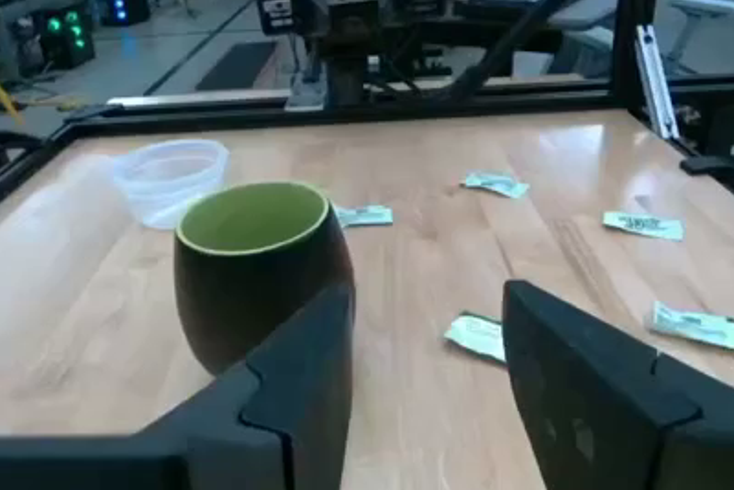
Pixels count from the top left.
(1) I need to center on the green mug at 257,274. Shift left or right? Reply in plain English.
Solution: In this image, the green mug at 257,274 sits on the gripper's left.
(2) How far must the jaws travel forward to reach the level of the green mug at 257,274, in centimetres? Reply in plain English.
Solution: The forward distance from the fingertips along the tool axis to the green mug at 257,274 is 17.1 cm.
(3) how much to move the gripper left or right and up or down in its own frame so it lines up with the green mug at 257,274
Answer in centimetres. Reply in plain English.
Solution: The in-plane displacement from the gripper axis to the green mug at 257,274 amounts to 6.6 cm left and 8.3 cm down.
